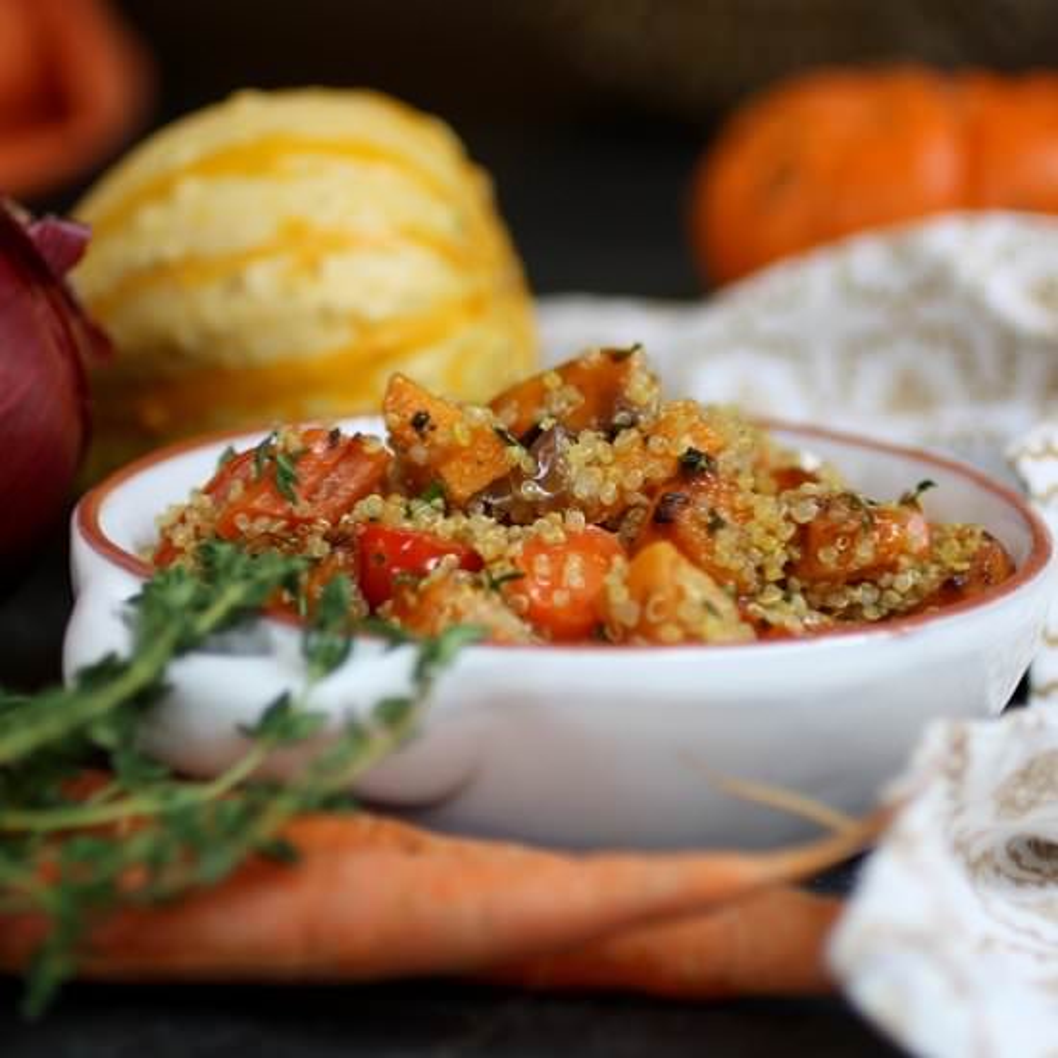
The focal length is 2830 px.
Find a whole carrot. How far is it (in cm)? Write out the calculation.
Pixel: (701, 953)
Edge pixels: (489, 980), (828, 933)
Size in the image = √((828 − 489)² + (980 − 933)²) = 342 px
Physical size ≈ 4.8 cm
Depth = focal length × physical size ÷ size in the image = 2830 × 4.8 ÷ 342 = 39.7 cm
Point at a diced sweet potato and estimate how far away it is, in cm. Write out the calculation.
Pixel: (581, 393)
Edge pixels: (493, 410), (654, 379)
Size in the image = √((654 − 493)² + (410 − 379)²) = 164 px
Physical size ≈ 2.7 cm
Depth = focal length × physical size ÷ size in the image = 2830 × 2.7 ÷ 164 = 46.6 cm
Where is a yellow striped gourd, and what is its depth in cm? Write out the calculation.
Pixel: (295, 270)
Edge pixels: (83, 297), (506, 235)
Size in the image = √((506 − 83)² + (297 − 235)²) = 428 px
Physical size ≈ 9.4 cm
Depth = focal length × physical size ÷ size in the image = 2830 × 9.4 ÷ 428 = 62.2 cm
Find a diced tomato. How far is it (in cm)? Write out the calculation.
Pixel: (310, 487)
Edge pixels: (216, 503), (391, 456)
Size in the image = √((391 − 216)² + (503 − 456)²) = 181 px
Physical size ≈ 2.9 cm
Depth = focal length × physical size ÷ size in the image = 2830 × 2.9 ÷ 181 = 45.3 cm
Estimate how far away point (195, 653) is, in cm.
40.8
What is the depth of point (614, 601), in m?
0.417
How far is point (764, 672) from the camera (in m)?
0.398
